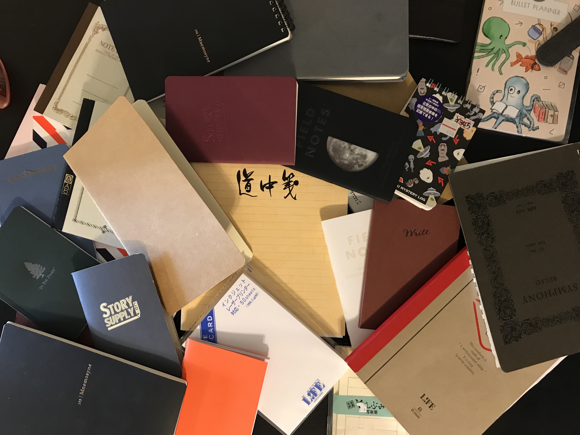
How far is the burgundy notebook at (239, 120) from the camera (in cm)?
49.4
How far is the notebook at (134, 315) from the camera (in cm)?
49.9
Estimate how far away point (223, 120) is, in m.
0.49
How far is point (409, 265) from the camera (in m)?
0.50
